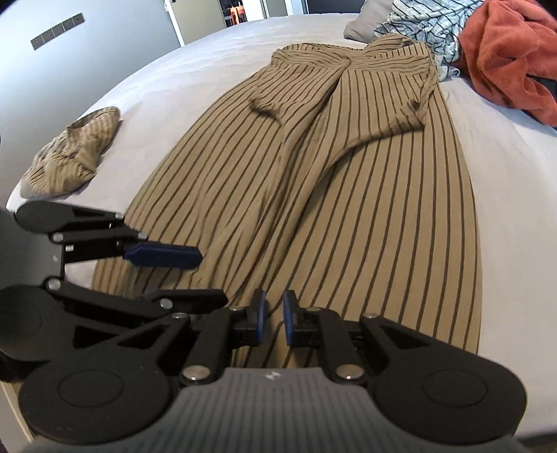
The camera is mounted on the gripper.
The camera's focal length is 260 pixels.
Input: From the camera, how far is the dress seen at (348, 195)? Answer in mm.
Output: 200 millimetres
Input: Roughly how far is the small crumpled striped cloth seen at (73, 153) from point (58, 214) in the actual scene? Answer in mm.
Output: 282 millimetres
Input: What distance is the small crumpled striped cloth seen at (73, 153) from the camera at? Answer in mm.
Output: 320 millimetres
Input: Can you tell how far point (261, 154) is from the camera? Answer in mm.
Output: 242 millimetres
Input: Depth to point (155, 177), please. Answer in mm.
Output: 250 millimetres
